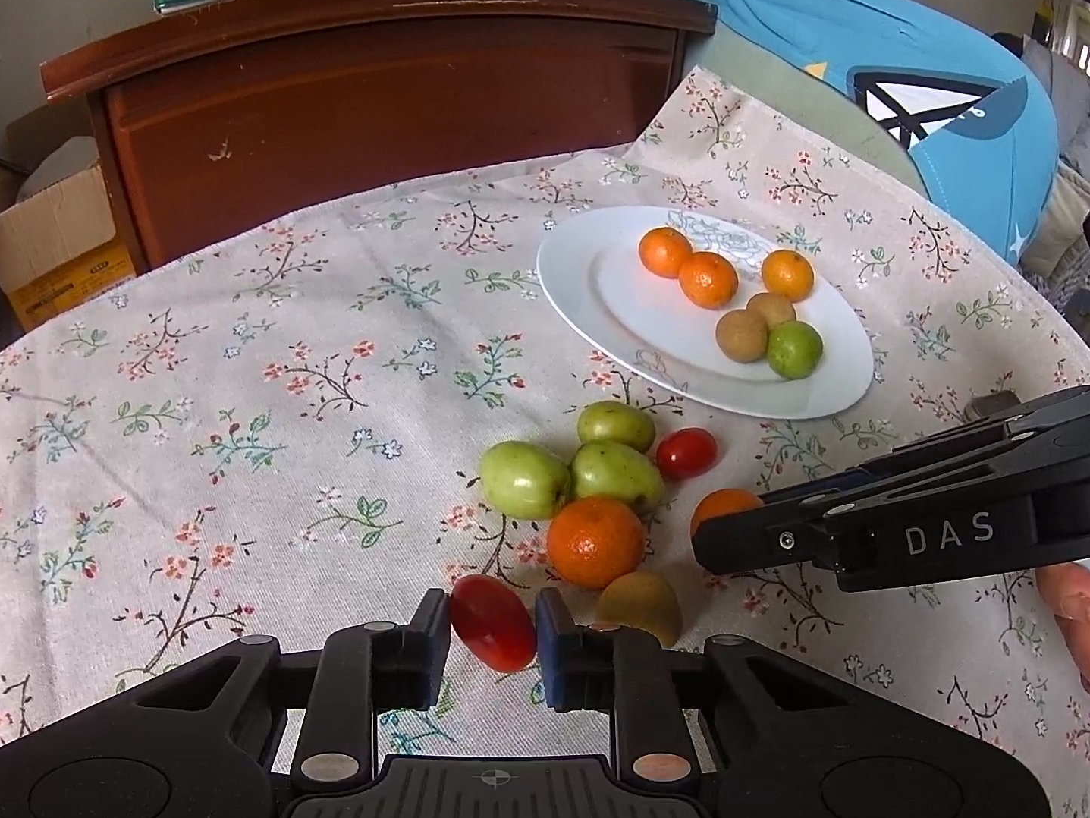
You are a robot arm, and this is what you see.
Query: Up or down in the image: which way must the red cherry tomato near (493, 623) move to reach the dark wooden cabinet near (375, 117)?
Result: up
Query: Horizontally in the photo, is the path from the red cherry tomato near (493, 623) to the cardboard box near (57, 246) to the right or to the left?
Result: left
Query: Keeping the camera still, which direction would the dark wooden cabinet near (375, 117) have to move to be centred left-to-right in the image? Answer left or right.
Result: right
